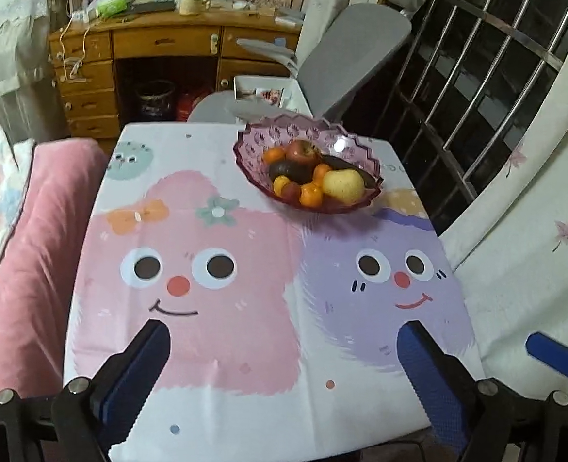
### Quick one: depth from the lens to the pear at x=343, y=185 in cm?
45.4

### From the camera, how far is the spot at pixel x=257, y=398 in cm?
33.5

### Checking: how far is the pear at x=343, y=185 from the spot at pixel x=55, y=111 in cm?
155.5

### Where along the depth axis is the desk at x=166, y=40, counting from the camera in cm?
101.1

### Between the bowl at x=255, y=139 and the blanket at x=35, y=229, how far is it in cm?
56.1

